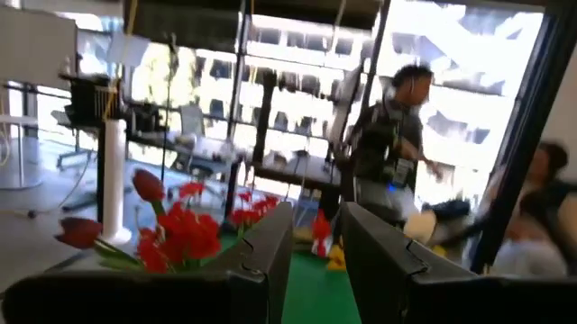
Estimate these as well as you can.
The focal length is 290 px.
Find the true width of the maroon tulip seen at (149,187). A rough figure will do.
3 cm

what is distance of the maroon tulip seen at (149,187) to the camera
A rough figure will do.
37 cm

